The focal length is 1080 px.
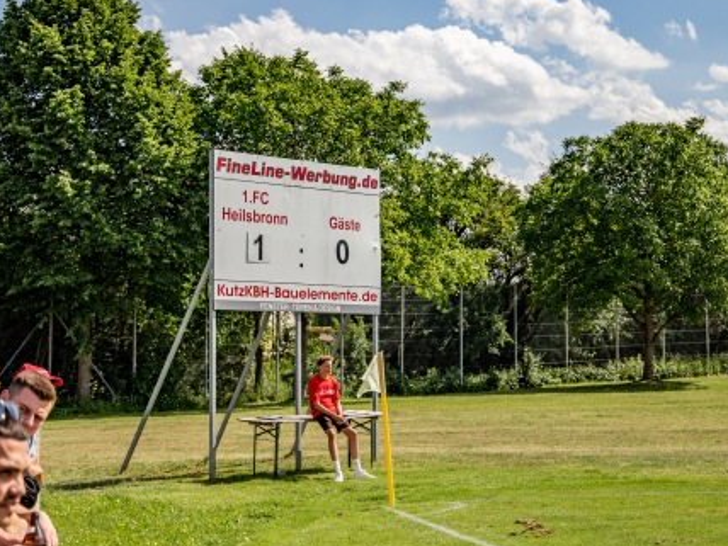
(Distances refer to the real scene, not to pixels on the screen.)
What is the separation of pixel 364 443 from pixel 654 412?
34.6 feet

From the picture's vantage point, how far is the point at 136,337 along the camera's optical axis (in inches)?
1549

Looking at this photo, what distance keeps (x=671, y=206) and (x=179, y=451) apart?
98.4 ft

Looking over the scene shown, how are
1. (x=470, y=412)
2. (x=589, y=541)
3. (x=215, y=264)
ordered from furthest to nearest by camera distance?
(x=470, y=412), (x=215, y=264), (x=589, y=541)

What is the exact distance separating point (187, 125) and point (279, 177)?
19.5m

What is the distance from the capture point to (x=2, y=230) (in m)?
36.9

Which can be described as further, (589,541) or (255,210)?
(255,210)

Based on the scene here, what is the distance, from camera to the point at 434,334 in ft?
159

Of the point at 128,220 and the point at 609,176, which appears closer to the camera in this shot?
the point at 128,220

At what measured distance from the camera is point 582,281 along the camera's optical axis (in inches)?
1849

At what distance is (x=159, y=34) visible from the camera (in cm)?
3910

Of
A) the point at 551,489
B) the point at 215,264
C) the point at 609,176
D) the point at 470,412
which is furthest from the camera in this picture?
the point at 609,176

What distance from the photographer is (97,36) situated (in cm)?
3719

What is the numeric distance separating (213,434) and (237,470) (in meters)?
1.56

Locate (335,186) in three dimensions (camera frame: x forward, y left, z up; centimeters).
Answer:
(2008, 52, 162)

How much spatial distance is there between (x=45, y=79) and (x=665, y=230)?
26248 millimetres

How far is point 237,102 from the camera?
127ft

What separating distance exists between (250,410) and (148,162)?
901 centimetres

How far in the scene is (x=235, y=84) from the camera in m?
40.0

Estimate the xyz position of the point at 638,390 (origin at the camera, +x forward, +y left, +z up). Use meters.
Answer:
(43.04, -10.90, -4.66)

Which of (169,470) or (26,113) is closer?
(169,470)

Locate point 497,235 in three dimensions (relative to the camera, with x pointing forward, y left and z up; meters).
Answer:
(59.36, -7.33, 2.06)

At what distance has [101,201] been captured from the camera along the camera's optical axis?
117ft
